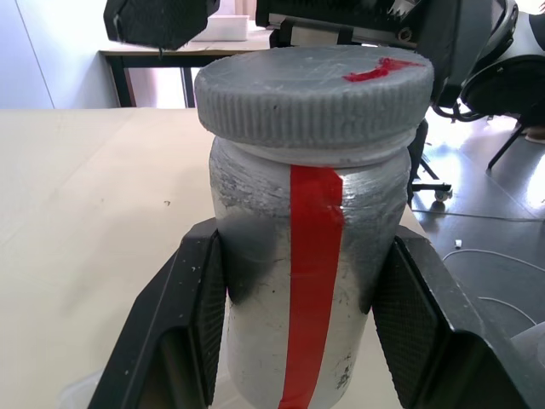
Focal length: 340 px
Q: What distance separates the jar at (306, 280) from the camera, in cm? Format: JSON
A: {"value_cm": 7.0}
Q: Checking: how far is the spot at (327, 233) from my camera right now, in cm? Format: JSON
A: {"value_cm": 6.4}
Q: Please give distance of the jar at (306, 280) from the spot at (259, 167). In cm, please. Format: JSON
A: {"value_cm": 2.6}
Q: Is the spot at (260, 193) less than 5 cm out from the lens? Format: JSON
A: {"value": false}
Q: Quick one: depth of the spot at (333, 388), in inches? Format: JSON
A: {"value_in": 3.7}
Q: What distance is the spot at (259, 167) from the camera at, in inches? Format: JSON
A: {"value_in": 2.5}
